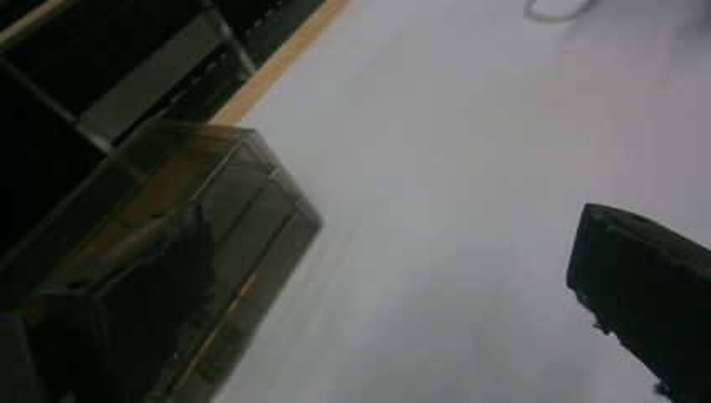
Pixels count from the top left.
In this image, is the box near (243, 168) over 100 mm away from the camera? True or false? true
In this image, is point (252, 375) over 130 mm away from the camera? True or false? true
In this image, is point (176, 31) over 2900 mm away from the camera? True or false? false
In this image, is point (389, 257) over 500 mm away from the camera? True or false? false
In this image, is point (518, 207) over 100 mm away from the camera? True or false? true
In this image, is point (517, 141) over 400 mm away from the camera? True or false? false
